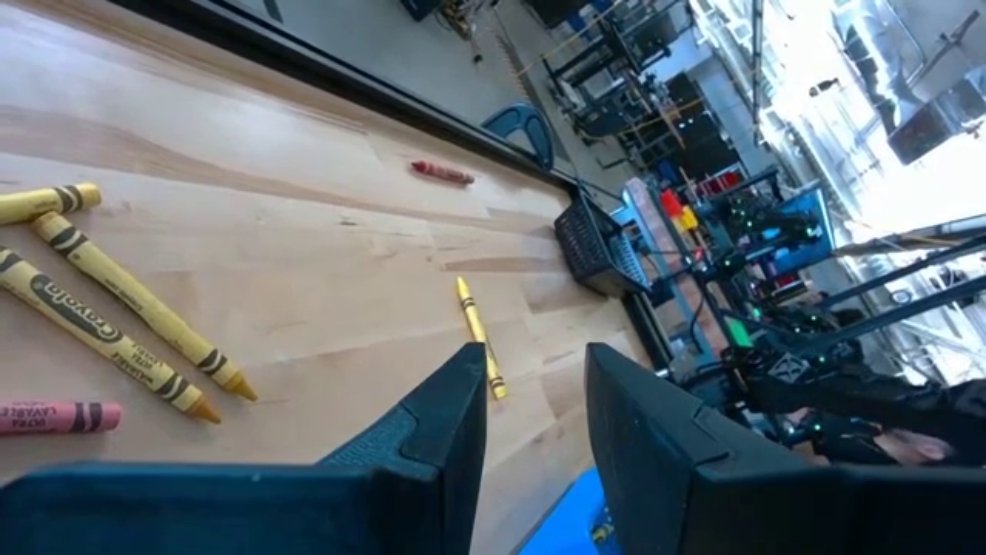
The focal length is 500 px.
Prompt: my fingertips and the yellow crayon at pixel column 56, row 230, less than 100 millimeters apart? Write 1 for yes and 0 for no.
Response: 0

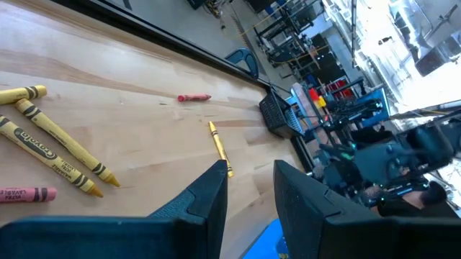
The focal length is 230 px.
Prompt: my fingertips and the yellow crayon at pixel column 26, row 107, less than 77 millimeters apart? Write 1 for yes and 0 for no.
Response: 0

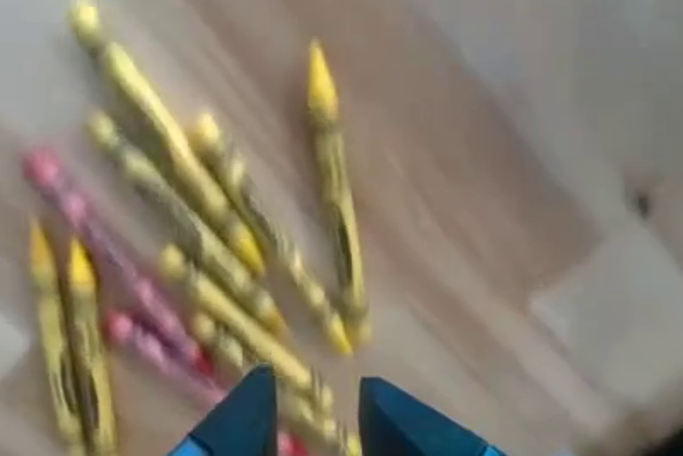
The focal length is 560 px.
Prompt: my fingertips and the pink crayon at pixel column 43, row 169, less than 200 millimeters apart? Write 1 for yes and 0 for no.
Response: 1

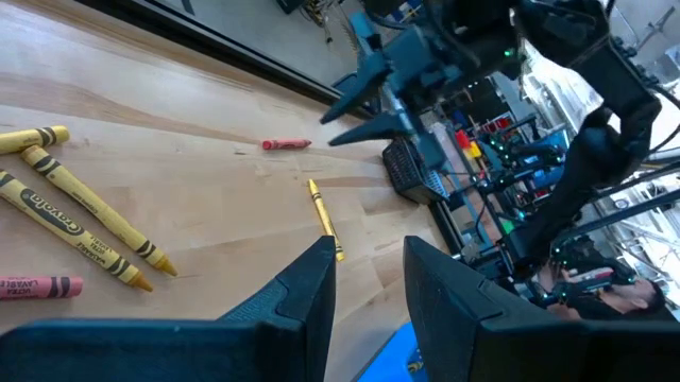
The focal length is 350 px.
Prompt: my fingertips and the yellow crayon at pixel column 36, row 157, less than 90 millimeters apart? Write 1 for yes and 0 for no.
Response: 0

